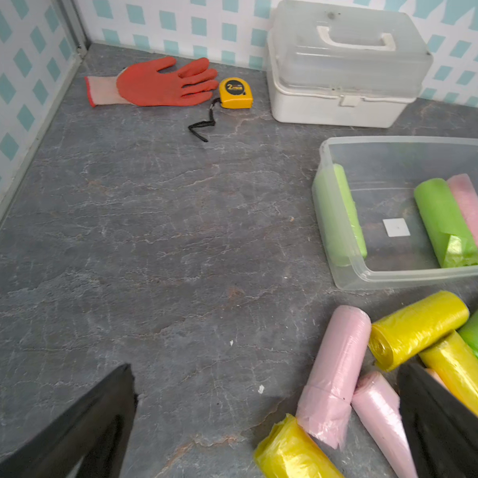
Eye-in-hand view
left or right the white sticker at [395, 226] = right
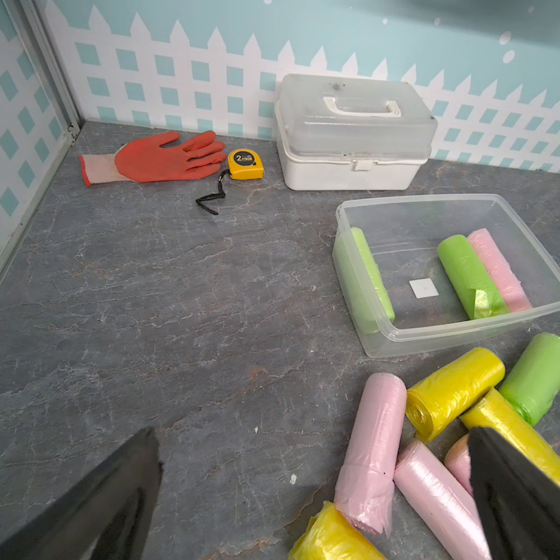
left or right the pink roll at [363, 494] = right
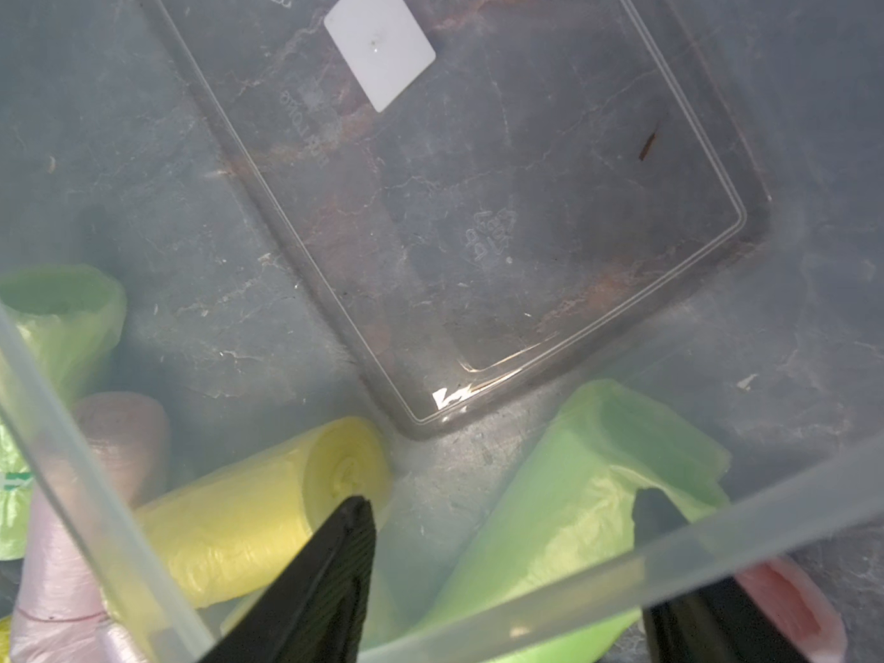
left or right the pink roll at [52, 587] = left
